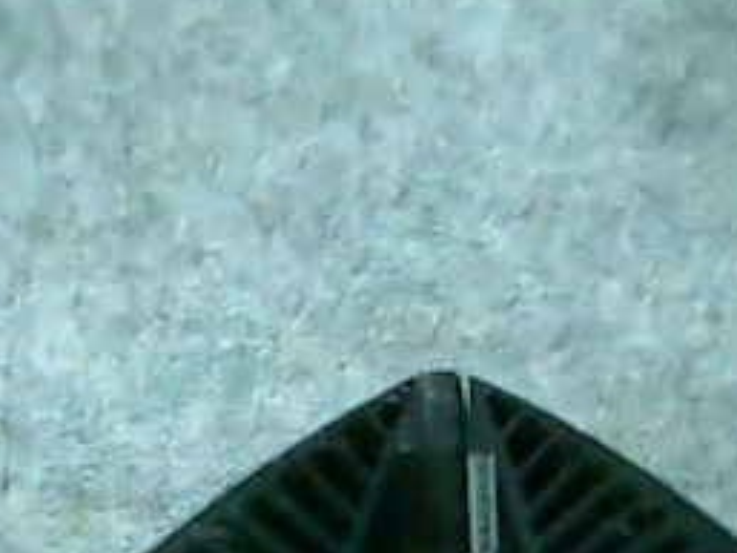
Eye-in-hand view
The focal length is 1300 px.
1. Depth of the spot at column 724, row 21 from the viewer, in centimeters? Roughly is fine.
Its depth is about 17 centimeters.
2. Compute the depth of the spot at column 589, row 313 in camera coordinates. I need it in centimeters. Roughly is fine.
Close to 18 centimeters.
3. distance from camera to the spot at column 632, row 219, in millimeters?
About 177 millimeters from the camera.
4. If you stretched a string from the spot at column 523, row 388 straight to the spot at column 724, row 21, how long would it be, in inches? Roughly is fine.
It comes to 2 inches.
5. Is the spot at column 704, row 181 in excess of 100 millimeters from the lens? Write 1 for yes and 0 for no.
1
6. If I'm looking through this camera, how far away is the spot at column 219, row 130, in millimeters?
Close to 178 millimeters.
